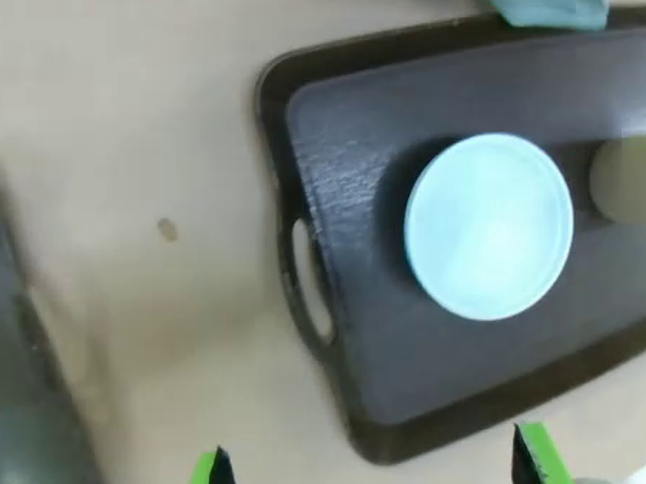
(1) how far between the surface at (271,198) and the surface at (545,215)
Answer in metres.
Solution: It comes to 0.19 m.
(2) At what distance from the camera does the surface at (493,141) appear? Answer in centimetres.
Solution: It's roughly 33 cm from the lens.
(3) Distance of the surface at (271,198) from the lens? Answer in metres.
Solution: Roughly 0.34 m from the viewpoint.
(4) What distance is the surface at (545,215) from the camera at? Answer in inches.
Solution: Looks like 13 in.
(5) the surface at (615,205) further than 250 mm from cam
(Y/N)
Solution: Y.
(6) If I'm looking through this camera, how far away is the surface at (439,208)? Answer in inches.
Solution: Depth: 13 in.
